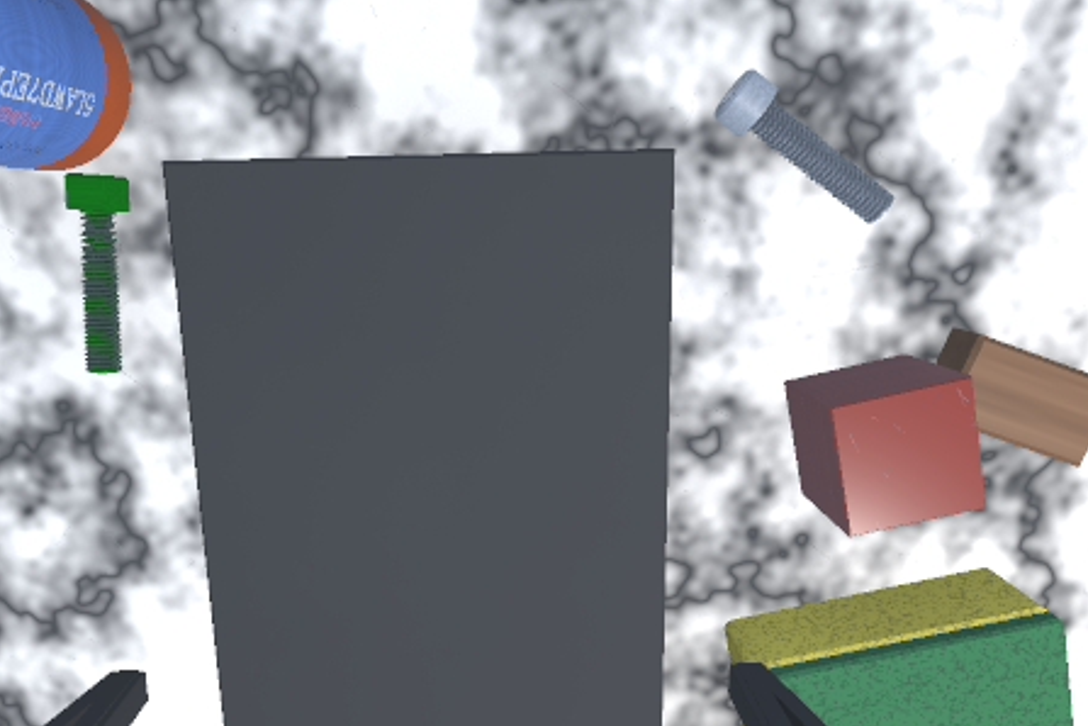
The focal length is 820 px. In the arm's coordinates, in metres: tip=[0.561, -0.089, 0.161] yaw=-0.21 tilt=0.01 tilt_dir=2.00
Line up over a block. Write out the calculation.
Block: at (887, 442)
Going straight down, the gripper lands at: (458, 534)
Error right in the picture ~ 0.110 m
Error up in the picture ~ 0.014 m
Picture right, in the arm's axes = (cos(yaw), sin(yaw)) = (cos(-0.21), sin(-0.21)) = (0.978, -0.208)
Picture up, in the arm's axes = (-sin(yaw), cos(yaw)) = (0.208, 0.978)
Move = error right * picture right + error up * picture up = 0.110 * (0.978, -0.208) + 0.014 * (0.208, 0.978) = (0.110, -0.009) m
Target = tip + move = (0.561, -0.089) + (0.110, -0.009) = (0.671, -0.098) m
Distance to move = sqrt(0.110**2 + (-0.009)**2) = 0.110 m
Lined up to begin with (within 0.02 m)? 0.110 >= 0.02, so no
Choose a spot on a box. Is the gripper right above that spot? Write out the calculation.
Box: at (434, 500)
Going straight down, the gripper lands at: (458, 534)
Error right in the picture ~ -0.006 m
Error up in the picture ~ 0.008 m
Picture right, in the arm's axes = (cos(yaw), sin(yaw)) = (cos(-0.21), sin(-0.21)) = (0.978, -0.208)
Picture up, in the arm's axes = (-sin(yaw), cos(yaw)) = (0.208, 0.978)
Move = error right * picture right + error up * picture up = -0.006 * (0.978, -0.208) + 0.008 * (0.208, 0.978) = (-0.004, 0.009) m
Target = tip + move = (0.561, -0.089) + (-0.004, 0.009) = (0.557, -0.080) m
Distance to move = sqrt((-0.004)**2 + 0.009**2) = 0.010 m
Lined up (within 0.02 m)? 0.010 < 0.02, so yes
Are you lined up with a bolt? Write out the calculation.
Bolt: at (98, 264)
Going straight down, the gripper lands at: (458, 534)
Error right in the picture ~ -0.102 m
Error up in the picture ~ 0.062 m
Picture right, in the arm's axes = (cos(yaw), sin(yaw)) = (cos(-0.21), sin(-0.21)) = (0.978, -0.208)
Picture up, in the arm's axes = (-sin(yaw), cos(yaw)) = (0.208, 0.978)
Move = error right * picture right + error up * picture up = -0.102 * (0.978, -0.208) + 0.062 * (0.208, 0.978) = (-0.087, 0.082) m
Target = tip + move = (0.561, -0.089) + (-0.087, 0.082) = (0.474, -0.007) m
Distance to move = sqrt((-0.087)**2 + 0.082**2) = 0.120 m
Lined up (within 0.02 m)? 0.120 >= 0.02, so no
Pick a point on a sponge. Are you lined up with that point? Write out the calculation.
Sponge: at (928, 690)
Going straight down, the gripper lands at: (458, 534)
Error right in the picture ~ 0.129 m
Error up in the picture ~ -0.057 m
Picture right, in the arm's axes = (cos(yaw), sin(yaw)) = (cos(-0.21), sin(-0.21)) = (0.978, -0.208)
Picture up, in the arm's axes = (-sin(yaw), cos(yaw)) = (0.208, 0.978)
Move = error right * picture right + error up * picture up = 0.129 * (0.978, -0.208) + (-0.057) * (0.208, 0.978) = (0.114, -0.083) m
Target = tip + move = (0.561, -0.089) + (0.114, -0.083) = (0.675, -0.172) m
Distance to move = sqrt(0.114**2 + (-0.083)**2) = 0.141 m
Lined up (within 0.02 m)? 0.141 >= 0.02, so no
